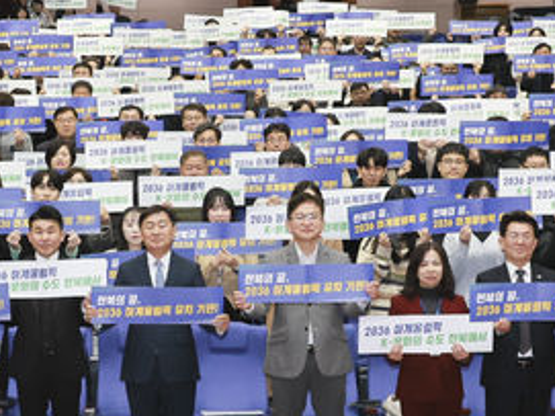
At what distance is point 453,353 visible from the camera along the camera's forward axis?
6387mm

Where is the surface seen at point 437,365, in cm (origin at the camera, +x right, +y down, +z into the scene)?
(80, 80, 654)

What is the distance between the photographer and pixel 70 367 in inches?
259

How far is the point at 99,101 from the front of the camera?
459 inches

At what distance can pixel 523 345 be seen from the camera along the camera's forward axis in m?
6.65

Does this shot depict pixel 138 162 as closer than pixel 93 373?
No

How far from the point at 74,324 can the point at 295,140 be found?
4555mm

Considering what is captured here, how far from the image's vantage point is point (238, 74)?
1342cm

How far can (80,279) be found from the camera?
6.45 m

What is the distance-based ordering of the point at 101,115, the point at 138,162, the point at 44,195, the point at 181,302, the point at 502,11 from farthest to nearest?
the point at 502,11 → the point at 101,115 → the point at 138,162 → the point at 44,195 → the point at 181,302

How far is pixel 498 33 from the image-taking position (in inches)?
698

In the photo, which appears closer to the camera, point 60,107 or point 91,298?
point 91,298

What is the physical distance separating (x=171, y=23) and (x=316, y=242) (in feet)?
73.8

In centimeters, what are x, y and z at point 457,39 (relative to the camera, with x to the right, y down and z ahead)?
(245, -230, 1796)

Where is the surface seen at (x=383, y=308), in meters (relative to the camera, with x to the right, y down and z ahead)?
(0.62, 0.59, 7.55)

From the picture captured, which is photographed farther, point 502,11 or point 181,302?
point 502,11

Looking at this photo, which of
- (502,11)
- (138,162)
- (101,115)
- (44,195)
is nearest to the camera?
(44,195)

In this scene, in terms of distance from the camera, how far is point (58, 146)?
9.92 meters

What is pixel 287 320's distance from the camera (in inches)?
259

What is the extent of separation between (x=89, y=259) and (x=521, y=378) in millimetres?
2294

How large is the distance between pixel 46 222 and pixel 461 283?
253cm

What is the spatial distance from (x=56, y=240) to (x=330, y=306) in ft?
4.79

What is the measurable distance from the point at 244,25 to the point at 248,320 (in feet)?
37.1
